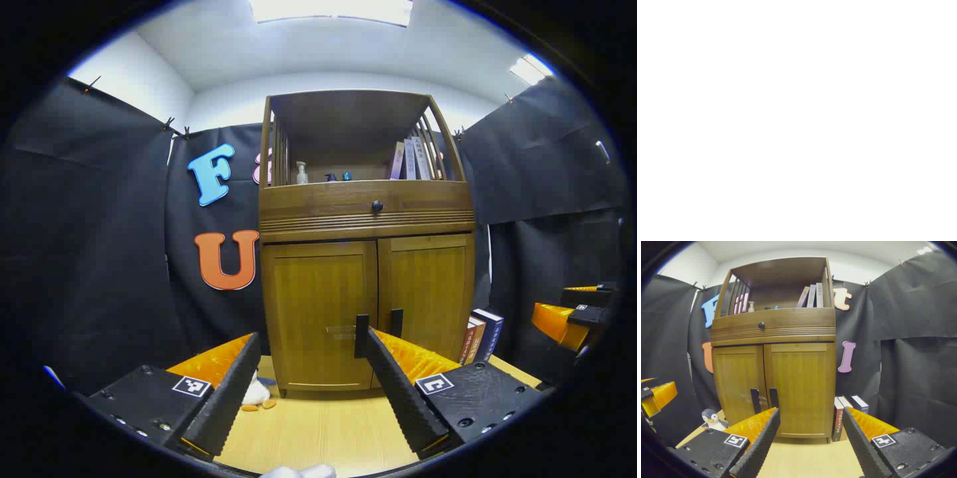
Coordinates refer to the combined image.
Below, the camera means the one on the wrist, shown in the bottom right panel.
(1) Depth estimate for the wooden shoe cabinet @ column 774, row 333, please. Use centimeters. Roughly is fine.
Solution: 44 centimeters.
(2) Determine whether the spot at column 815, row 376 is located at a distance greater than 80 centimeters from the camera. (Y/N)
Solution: N.
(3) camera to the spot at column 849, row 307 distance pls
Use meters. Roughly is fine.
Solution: 0.99 meters.
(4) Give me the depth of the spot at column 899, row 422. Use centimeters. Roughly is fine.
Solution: 61 centimeters.
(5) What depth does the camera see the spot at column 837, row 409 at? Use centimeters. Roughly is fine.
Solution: 50 centimeters.
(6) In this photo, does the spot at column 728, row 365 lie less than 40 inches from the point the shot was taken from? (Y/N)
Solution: Y.
